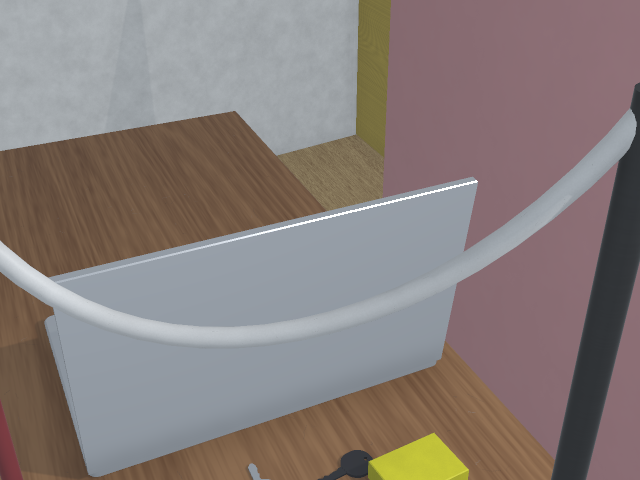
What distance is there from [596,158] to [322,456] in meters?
0.428

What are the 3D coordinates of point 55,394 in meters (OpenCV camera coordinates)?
(-0.252, 0.147, 0.770)

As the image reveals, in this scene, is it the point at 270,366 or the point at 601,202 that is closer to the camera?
the point at 270,366

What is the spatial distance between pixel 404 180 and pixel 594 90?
0.548m

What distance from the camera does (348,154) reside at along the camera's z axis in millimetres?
3260

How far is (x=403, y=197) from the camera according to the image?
2.105 feet

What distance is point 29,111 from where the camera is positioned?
2.641 meters

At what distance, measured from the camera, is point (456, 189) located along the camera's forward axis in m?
0.661

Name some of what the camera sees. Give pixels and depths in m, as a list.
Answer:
- laptop (248, 287): 0.624 m

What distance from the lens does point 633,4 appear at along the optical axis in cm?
89.2

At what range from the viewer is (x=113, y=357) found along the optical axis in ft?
1.990

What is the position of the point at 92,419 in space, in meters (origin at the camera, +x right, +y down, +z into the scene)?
(-0.180, 0.142, 0.636)

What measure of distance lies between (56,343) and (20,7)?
1.968 m

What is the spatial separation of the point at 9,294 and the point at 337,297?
433 millimetres

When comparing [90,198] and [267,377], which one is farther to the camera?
[90,198]

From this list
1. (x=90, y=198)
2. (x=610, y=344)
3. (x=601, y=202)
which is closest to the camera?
(x=610, y=344)

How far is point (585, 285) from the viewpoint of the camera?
3.527 feet

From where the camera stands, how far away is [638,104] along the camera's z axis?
344 mm
